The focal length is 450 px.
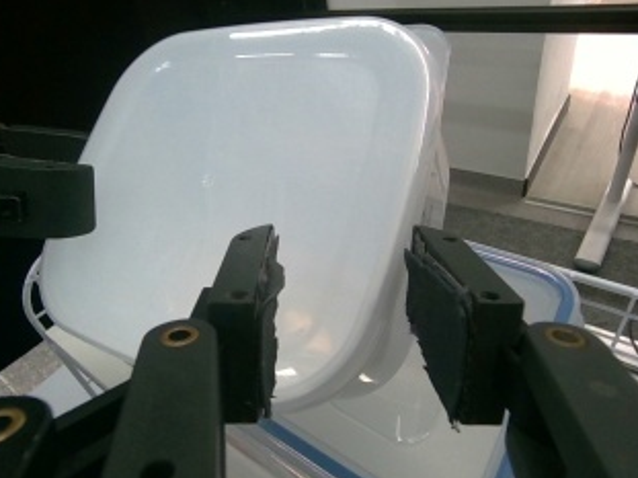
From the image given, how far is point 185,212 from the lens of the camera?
0.194 metres

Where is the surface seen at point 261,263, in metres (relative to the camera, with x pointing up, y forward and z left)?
(-0.005, 0.087, 0.011)

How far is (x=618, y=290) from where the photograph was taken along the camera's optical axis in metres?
0.202

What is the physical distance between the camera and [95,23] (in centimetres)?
109.0

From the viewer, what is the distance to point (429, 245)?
9.7 cm

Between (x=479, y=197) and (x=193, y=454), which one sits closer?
(x=193, y=454)

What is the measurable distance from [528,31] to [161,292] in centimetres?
89.3

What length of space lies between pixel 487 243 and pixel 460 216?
160 mm

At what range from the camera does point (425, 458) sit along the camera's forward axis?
5.58 inches

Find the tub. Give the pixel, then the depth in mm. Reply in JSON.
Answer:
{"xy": [261, 167], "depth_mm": 185}

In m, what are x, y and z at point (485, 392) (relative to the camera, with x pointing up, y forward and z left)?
(-0.026, 0.077, -0.028)

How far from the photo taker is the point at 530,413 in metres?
0.069

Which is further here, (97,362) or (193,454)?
(97,362)

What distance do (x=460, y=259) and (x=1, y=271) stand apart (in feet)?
4.187

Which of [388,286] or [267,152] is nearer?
[388,286]

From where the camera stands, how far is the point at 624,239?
1.446 m

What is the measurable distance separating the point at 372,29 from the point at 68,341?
0.265m

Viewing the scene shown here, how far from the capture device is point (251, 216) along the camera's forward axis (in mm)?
181
